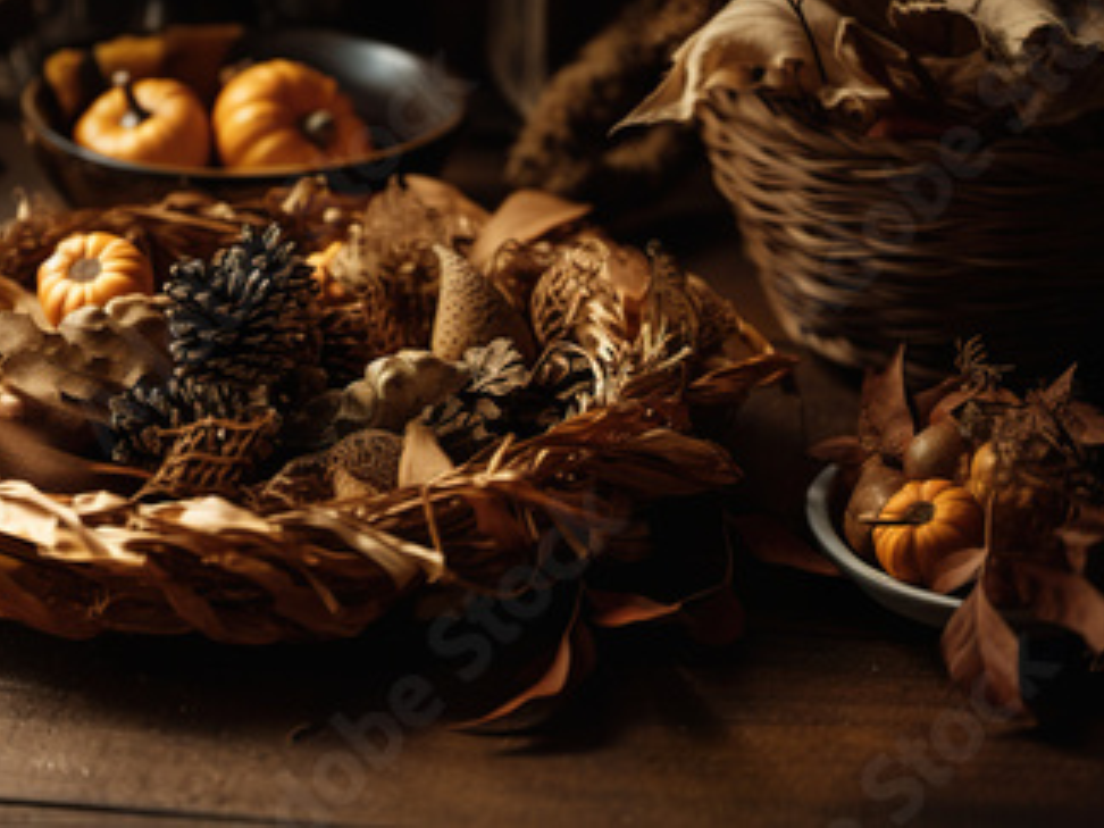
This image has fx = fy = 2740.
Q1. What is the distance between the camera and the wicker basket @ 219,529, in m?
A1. The camera is 0.957 m from the wicker basket @ 219,529.

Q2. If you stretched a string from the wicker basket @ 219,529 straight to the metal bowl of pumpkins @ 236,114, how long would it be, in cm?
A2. The distance is about 39.8 cm.

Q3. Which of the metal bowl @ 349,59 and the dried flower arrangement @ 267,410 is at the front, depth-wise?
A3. I'd say the dried flower arrangement.

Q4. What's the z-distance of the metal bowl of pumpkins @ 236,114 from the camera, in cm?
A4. The camera is 131.9 cm from the metal bowl of pumpkins @ 236,114.

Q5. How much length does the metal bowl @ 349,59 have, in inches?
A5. About 8.3 in.

